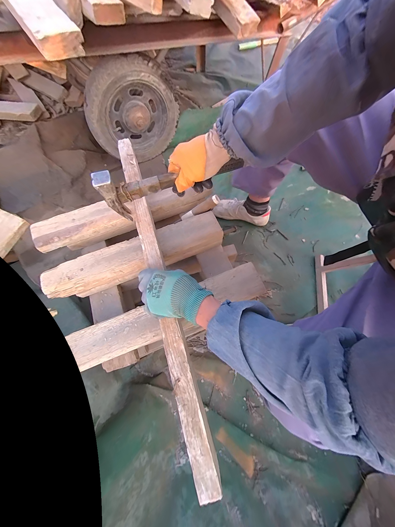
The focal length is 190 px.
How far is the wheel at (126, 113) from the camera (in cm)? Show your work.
Edges: (138, 54), (138, 162)
Actual span parallel to the image plane ≈ 46.0 cm
Span in pixels = 162 − 54 = 108 px
Distance = focal length × actual span / span in pixels = 190 × 46.0 / 108 = 80.9 cm
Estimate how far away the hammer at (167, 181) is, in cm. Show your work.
Edges: (90, 177), (243, 163)
Actual span parallel to the image plane ≈ 31.9 cm
Span in pixels = √((243 − 90)² + (177 − 163)²) = 154 px
Distance = focal length × actual span / span in pixels = 190 × 31.9 / 154 = 39.4 cm
